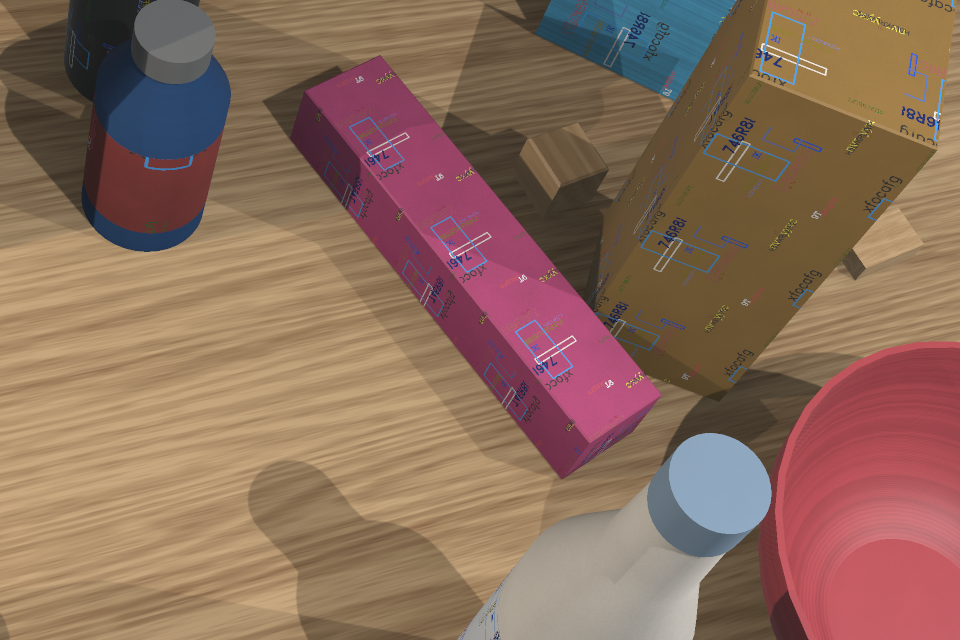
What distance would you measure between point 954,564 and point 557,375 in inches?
7.92

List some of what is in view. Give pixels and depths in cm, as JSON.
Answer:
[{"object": "box", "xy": [766, 178], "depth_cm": 62.8}]

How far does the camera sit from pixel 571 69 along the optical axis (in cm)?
83.2

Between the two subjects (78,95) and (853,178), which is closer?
(853,178)

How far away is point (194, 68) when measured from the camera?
2.077 feet

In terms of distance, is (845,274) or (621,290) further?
(845,274)

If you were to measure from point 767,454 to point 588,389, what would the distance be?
0.103 metres

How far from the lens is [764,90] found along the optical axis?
59.0cm

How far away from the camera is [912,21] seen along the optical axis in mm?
621

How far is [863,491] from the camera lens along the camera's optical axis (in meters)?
0.741

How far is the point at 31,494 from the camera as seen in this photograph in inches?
25.69

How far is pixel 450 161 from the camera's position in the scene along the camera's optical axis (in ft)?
2.417

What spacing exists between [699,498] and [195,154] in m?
0.289

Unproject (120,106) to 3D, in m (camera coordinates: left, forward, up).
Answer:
(0.136, 0.646, 0.081)

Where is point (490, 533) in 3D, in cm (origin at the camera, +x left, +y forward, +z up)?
(-0.4, 69.7, -8.7)

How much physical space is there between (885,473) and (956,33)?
29.3cm

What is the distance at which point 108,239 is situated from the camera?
71.5cm
